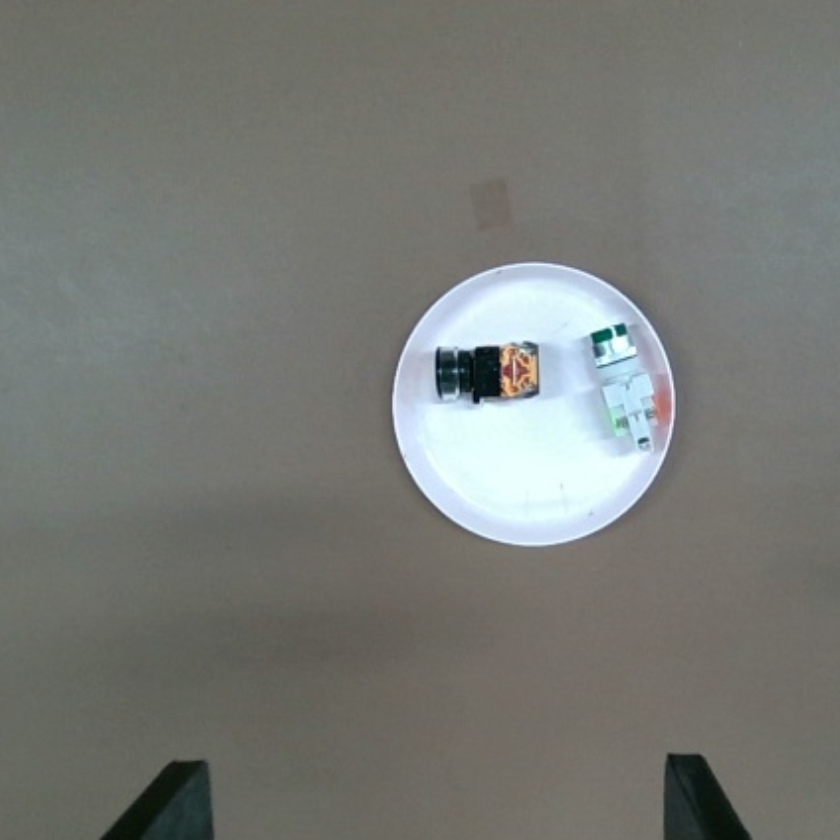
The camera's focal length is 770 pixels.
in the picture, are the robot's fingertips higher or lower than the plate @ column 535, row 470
The robot's fingertips are lower in the picture.
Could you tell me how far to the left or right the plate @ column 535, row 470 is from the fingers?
From here, 4.0 centimetres to the right.
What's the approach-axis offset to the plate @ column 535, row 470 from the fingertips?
I'd say 36.1 centimetres.
